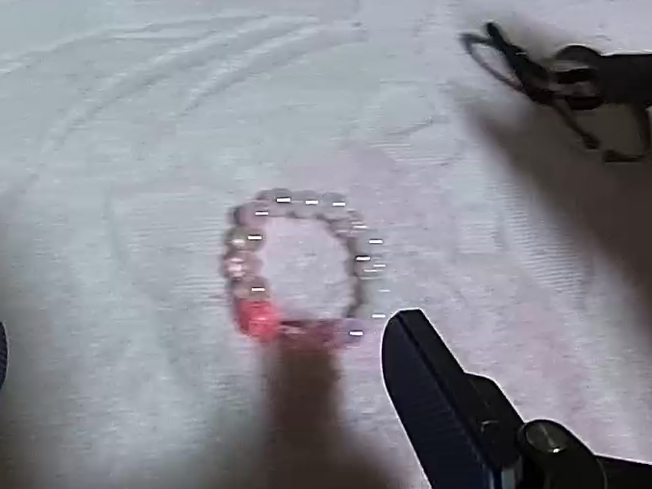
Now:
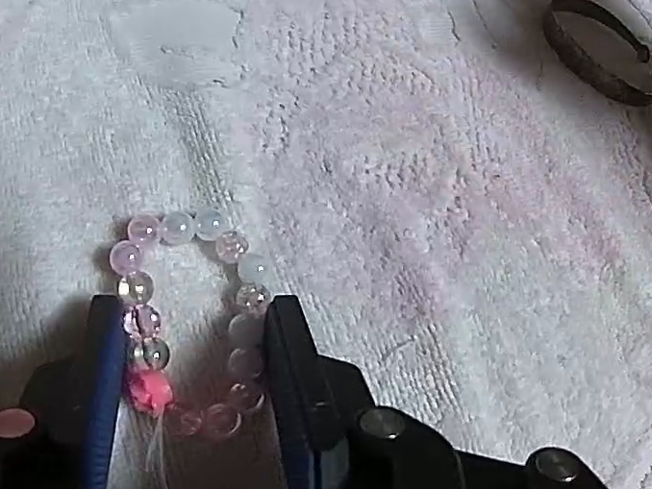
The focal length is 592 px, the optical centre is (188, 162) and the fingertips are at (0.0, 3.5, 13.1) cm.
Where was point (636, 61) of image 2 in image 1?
out of view
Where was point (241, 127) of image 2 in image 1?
[237, 355]
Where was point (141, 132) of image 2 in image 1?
[128, 349]
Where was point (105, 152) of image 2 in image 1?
[86, 368]
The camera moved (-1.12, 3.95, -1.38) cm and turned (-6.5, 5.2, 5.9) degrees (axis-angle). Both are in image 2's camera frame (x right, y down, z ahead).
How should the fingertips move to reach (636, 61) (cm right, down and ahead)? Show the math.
In image 1: out of view, so can't triangulate
Depth ≈ 19.5 cm
Right of the camera ≈ 19.0 cm
Down from the camera ≈ -4.3 cm
Offset = (right, down, depth) - fingertips = (19.0, -4.3, 19.5) - (0.0, 3.5, 13.1) = (19.0, -7.8, 6.4) cm
Is that point where the fingertips would close? no
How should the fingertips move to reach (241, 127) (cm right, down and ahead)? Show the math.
In image 1: (237, 355)
Lens distortion: small
With the camera's turn undone = (237, 355) rotated by (6.5, -5.2, -5.9) degrees = (198, 279)
Shift in y = 279 - 127 = 152 px
Pixels from centre = 279 - 162 = 117 px
Depth = (focal length × move down - pixels from centre × move ahead) / shift = (592 × 3.95 - 117 × (-1.38)) / 152 = (2338.4 - (-161.46)) / 152 = 2499.86 / 152 = 16.4 cm
Right of the camera = (x - centre x) × depth / focal length = (241 - 188) × 16.4 / 592 = 1.5 cm
Down from the camera = (y - centre y) × depth / focal length = (127 - 162) × 16.4 / 592 = -1.0 cm
Offset = (right, down, depth) - fingertips = (1.5, -1.0, 16.4) - (0.0, 3.5, 13.1) = (1.5, -4.5, 3.3) cm
Is that point where the fingertips would close? no
